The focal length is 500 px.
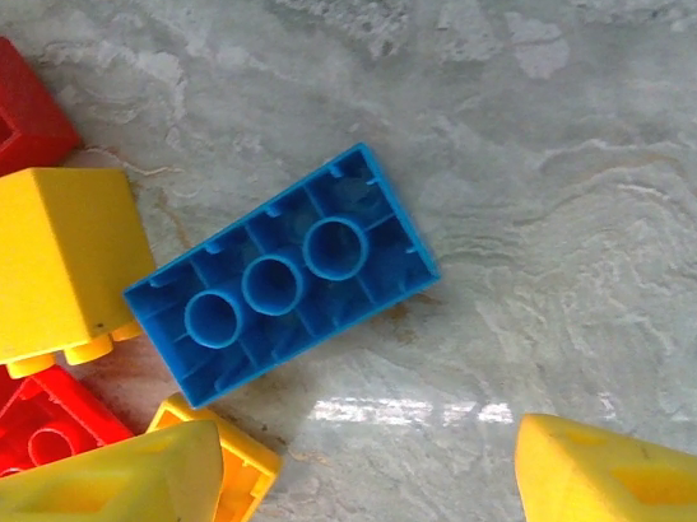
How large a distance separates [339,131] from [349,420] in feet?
0.248

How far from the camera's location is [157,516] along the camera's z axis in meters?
0.069

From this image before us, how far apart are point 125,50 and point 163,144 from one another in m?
0.026

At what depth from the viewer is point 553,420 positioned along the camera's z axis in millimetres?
86

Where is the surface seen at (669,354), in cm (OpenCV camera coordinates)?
(7.7, 2.3, 11.6)

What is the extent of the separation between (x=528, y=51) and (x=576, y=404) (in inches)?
3.38

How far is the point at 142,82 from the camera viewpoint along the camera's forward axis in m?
0.128

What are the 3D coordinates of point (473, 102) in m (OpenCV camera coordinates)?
(0.029, -0.037, 0.115)

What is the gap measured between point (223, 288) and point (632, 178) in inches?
3.78

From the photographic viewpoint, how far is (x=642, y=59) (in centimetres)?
10.7

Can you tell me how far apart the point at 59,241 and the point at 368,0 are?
3.43 inches

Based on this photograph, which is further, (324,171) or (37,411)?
(37,411)

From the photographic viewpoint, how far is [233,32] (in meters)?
0.122

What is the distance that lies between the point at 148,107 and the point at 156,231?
32mm

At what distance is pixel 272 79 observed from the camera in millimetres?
122

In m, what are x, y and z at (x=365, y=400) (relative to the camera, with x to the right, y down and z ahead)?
(0.004, 0.037, 0.132)

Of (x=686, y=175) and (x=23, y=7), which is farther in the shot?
(x=23, y=7)

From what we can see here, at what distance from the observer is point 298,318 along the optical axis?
12.0cm

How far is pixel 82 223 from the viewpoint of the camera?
113mm

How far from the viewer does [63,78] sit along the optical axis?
132 millimetres
